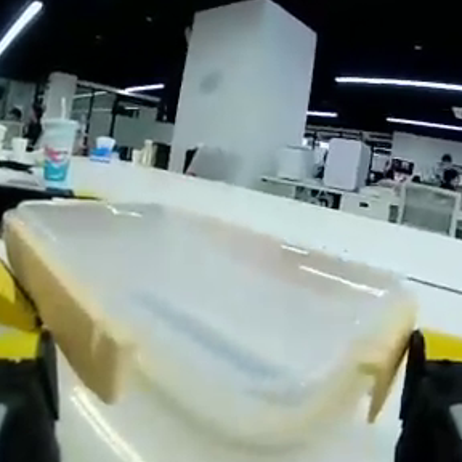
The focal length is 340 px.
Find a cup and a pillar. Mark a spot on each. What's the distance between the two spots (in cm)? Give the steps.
Cup: pixel (60, 143), depth: about 77.5 cm
Pillar: pixel (246, 87), depth: about 310.1 cm
Gap across the image: about 104.8 cm
Depth gap = 310.1 - 77.5 = 232.6 cm
Total distance = sqrt(gap across the image^2 + depth gap^2) = sqrt(104.8^2 + 232.6^2) = 255.1 cm
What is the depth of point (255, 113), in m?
3.09
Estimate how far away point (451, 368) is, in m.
0.07
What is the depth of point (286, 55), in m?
3.35
